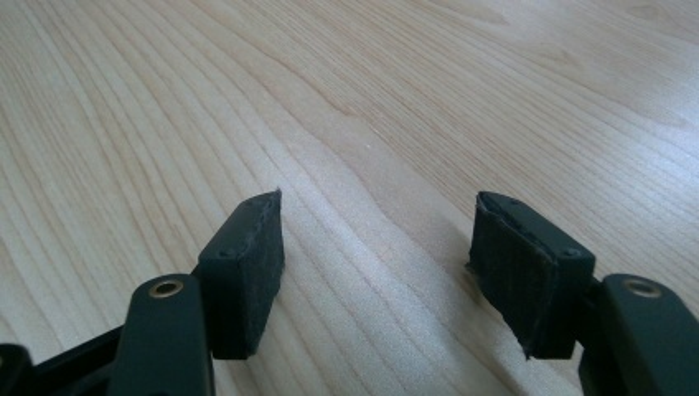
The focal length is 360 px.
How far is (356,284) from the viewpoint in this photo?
10.4 centimetres

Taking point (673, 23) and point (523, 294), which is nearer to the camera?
point (523, 294)

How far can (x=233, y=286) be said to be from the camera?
0.06 metres

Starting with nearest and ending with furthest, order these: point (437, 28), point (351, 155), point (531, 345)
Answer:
1. point (531, 345)
2. point (351, 155)
3. point (437, 28)

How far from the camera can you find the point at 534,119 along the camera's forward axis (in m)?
0.14

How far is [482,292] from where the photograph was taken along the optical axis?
0.335 feet

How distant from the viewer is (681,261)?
10.7 centimetres

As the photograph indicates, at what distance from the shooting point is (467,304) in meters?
0.10

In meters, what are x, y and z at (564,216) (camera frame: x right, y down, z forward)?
(0.070, 0.006, 0.115)

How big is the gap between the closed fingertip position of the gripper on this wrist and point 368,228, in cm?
0.4

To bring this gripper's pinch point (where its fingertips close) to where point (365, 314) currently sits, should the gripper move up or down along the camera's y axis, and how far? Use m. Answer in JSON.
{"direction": "down", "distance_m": 0.026}

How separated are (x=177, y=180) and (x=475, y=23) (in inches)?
5.82

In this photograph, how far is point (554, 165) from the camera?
12.6 centimetres

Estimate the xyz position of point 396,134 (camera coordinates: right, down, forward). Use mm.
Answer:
(18, -23, 133)

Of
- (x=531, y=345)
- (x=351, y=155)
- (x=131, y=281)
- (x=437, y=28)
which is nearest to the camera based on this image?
(x=531, y=345)

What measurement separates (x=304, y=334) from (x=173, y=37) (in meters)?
0.15

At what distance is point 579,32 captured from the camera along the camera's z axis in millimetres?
164

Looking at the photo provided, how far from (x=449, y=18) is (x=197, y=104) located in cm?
12.2

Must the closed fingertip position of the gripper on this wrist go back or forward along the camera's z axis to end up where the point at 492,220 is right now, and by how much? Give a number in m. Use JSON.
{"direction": "back", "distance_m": 0.032}

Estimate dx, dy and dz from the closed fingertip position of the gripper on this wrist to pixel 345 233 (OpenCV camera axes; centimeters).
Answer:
(-1.0, 0.5, 0.0)

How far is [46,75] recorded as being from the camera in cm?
15.1

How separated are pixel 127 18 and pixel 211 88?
0.07 meters

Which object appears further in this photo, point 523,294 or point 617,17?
point 617,17

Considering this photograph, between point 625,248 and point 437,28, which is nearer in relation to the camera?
point 625,248

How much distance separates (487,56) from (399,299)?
114 millimetres

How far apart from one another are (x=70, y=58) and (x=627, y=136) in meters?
0.23

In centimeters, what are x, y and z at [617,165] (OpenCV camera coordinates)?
(9.5, -1.1, 12.5)
